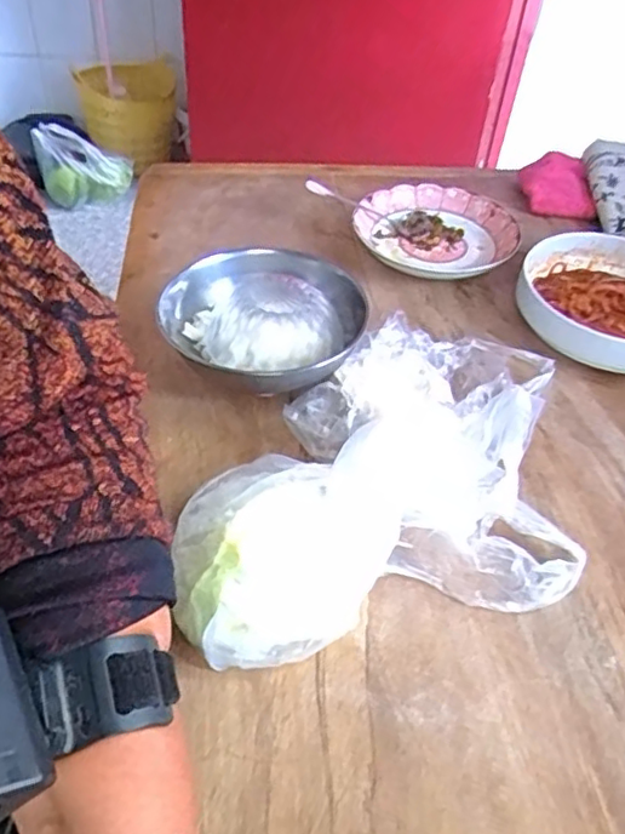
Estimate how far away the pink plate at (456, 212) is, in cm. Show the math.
Edge pixels: (351, 217), (518, 246)
Physical span ~ 21.1 cm
Apparent span = sqrt((518 - 351)**2 + (246 - 217)**2) = 169 px
Focal length ~ 710 px
Depth = focal length * physical span / apparent span = 710 * 21.1 / 169 = 88.6 cm
